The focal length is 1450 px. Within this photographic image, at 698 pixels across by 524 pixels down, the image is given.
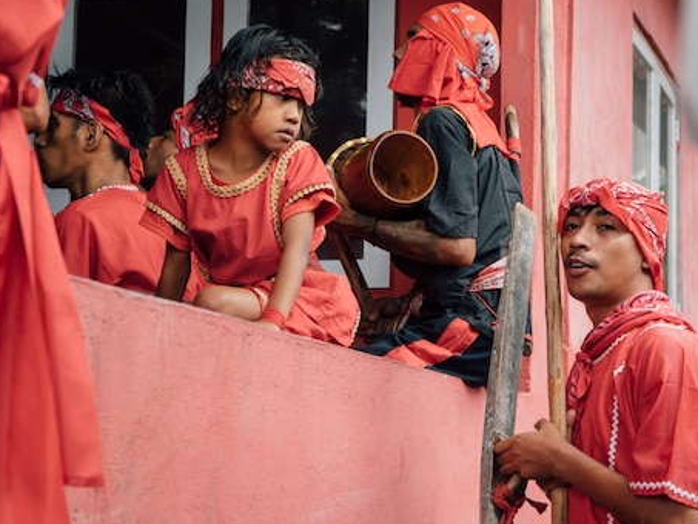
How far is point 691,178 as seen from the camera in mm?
10237

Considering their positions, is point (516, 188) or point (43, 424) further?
point (516, 188)

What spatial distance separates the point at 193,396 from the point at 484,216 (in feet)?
7.30

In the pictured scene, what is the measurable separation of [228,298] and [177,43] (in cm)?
298

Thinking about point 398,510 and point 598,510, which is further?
point 398,510

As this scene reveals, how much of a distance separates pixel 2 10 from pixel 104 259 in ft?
8.37

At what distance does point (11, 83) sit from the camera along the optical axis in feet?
7.71

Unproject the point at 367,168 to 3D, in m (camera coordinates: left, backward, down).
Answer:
(-0.06, -5.04, -0.32)

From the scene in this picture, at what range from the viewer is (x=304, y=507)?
12.8 ft

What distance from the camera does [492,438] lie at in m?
4.00

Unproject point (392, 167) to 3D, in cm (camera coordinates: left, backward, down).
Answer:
(-16, -522, -34)

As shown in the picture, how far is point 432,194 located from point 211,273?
3.58ft

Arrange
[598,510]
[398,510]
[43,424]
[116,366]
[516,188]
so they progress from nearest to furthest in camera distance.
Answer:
[43,424]
[116,366]
[598,510]
[398,510]
[516,188]

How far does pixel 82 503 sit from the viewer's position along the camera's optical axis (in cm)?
287

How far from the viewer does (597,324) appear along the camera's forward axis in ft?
13.4

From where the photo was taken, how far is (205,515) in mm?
3367

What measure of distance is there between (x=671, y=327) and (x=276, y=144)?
1.30 m

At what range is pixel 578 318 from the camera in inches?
274

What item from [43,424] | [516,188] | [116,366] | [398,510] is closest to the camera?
[43,424]

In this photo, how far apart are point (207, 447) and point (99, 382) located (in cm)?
51

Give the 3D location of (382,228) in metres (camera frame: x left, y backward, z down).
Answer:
(-0.12, -5.17, -0.12)

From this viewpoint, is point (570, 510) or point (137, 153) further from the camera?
point (137, 153)

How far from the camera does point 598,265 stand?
407cm
